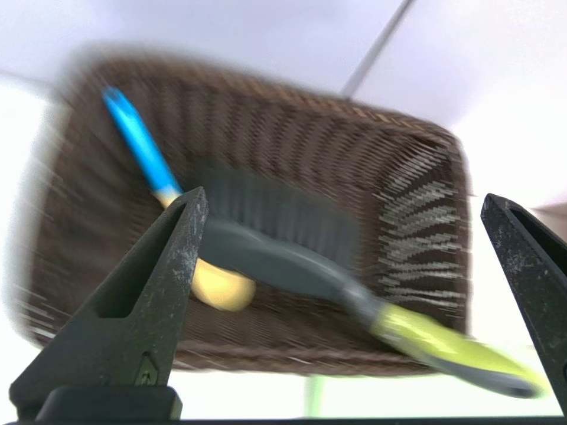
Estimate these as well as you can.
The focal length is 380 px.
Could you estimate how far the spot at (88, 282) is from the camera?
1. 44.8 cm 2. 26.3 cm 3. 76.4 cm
2.
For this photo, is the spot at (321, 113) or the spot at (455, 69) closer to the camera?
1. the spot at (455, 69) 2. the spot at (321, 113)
1.
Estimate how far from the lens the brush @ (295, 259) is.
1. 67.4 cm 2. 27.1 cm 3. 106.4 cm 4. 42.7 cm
2.
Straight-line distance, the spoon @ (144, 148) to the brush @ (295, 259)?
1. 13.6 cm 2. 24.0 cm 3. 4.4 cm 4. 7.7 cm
1.
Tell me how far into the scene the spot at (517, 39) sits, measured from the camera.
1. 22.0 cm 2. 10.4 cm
1.
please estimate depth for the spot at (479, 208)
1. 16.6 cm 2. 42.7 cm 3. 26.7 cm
2.
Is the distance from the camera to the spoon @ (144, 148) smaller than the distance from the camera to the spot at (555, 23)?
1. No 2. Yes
1.
